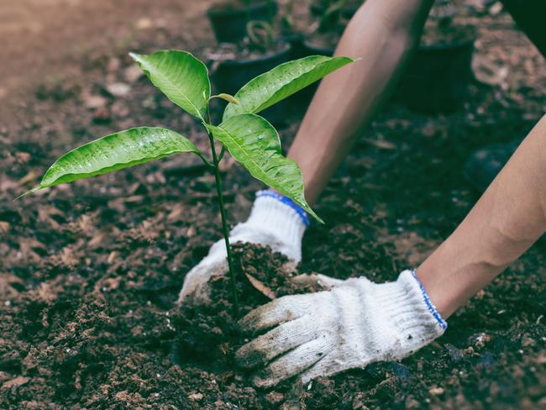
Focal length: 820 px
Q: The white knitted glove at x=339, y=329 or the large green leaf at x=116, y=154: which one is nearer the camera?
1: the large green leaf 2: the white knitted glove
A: 1
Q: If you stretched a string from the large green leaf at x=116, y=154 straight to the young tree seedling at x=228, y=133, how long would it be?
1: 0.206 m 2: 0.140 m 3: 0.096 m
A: 3
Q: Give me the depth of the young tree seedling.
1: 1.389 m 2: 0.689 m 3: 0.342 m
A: 2
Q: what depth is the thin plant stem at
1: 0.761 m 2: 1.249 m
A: 1
